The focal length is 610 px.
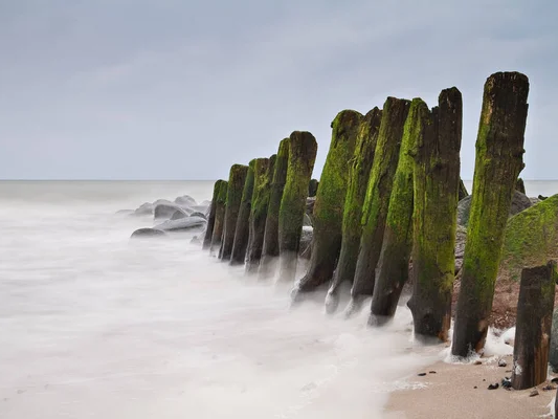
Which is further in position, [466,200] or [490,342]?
[466,200]

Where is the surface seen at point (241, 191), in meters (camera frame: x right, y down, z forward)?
(-0.64, -0.31, 10.44)

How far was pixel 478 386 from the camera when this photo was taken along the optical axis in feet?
11.8

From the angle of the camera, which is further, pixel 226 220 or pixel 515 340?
pixel 226 220

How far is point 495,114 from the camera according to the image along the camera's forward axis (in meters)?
4.04

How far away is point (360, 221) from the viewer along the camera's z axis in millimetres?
5899

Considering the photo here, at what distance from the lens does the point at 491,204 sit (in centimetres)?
407

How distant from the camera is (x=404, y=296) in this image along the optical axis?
572 cm

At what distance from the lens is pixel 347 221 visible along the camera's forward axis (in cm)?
607

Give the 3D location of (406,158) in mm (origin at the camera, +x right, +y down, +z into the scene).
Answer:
(1069, -425, 5126)

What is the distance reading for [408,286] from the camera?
227 inches

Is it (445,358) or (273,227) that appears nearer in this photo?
(445,358)

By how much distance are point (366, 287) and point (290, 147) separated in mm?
2628

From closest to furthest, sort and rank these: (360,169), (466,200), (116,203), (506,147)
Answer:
(506,147) → (360,169) → (466,200) → (116,203)

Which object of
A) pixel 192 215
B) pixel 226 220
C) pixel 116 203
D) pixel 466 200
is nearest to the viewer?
pixel 466 200

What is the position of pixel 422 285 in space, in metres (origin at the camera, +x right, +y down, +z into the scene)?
(1.10, 0.58, 4.71)

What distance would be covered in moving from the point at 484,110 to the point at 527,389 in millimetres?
1815

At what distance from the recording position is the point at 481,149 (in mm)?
4130

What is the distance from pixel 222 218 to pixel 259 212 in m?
3.14

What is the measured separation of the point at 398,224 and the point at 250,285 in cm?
355

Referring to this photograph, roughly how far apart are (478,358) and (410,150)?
5.56 feet

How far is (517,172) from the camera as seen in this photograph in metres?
4.09

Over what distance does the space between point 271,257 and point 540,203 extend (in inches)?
147
